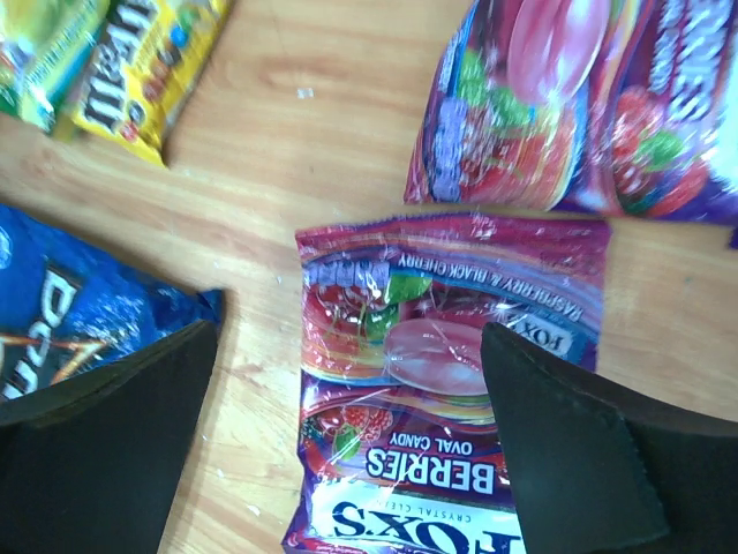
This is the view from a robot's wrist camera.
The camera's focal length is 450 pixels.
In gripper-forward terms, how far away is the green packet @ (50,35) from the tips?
About 18.5 cm along the axis.
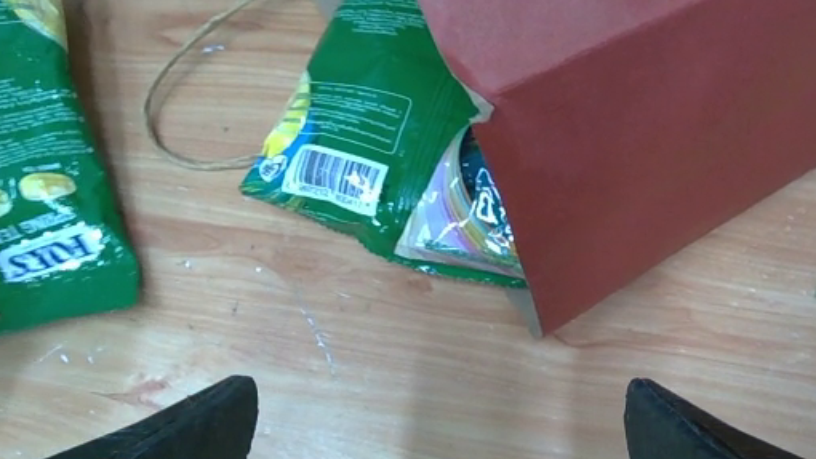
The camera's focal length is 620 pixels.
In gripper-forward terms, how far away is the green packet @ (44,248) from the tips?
About 8.7 cm along the axis.
